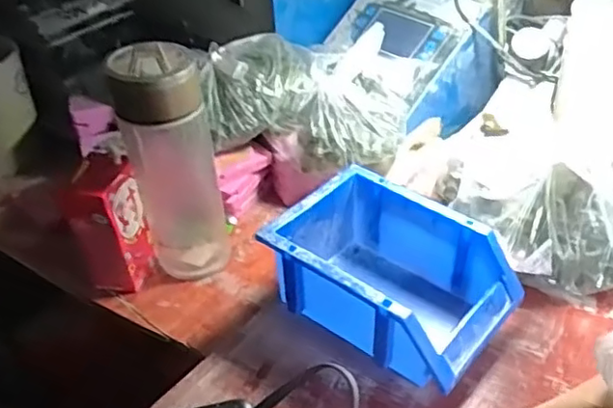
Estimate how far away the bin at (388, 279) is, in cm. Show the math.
Opposite edges: (283, 213), (492, 337)
Actual size ≈ 19.7 cm
Size in pixels = √((492 − 283)² + (337 − 213)²) = 243 px
Focal length ≈ 620 px
Depth = focal length × actual size ÷ size in pixels = 620 × 19.7 ÷ 243 = 50.3 cm
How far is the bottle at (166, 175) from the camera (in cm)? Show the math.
Opposite edges: (142, 41), (198, 280)
Actual size ≈ 21.0 cm
Size in pixels = √((198 − 142)² + (280 − 41)²) = 245 px
Depth = focal length × actual size ÷ size in pixels = 620 × 21.0 ÷ 245 = 53.1 cm
